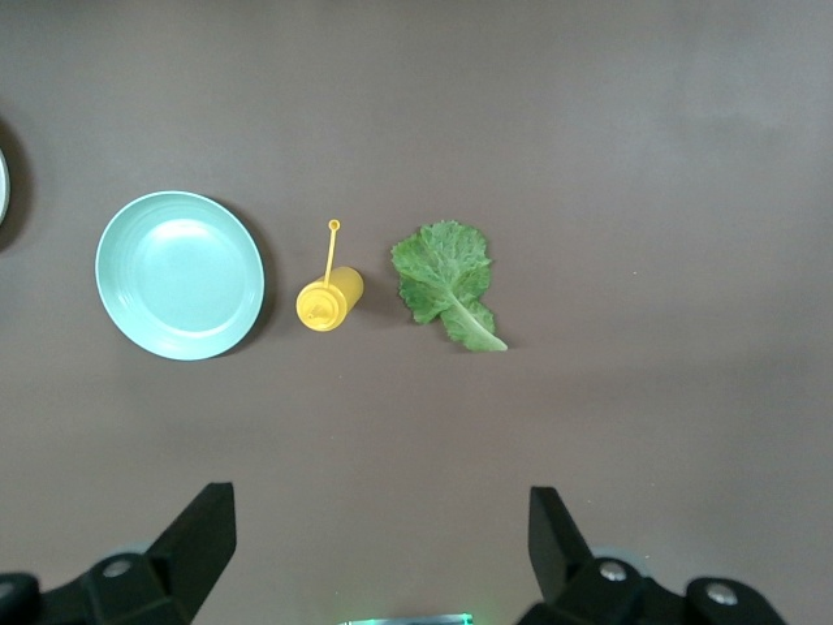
In gripper-forward terms, how far away is the lettuce leaf from the tips, in cm? Tell me briefly.
Answer:
43.4 centimetres along the approach axis.
how do i move the hand so it points straight at the lettuce leaf, left/right and up/down
Answer in cm. Answer in a sentence.
Answer:
You'd go 4.5 centimetres right and 4.8 centimetres up.
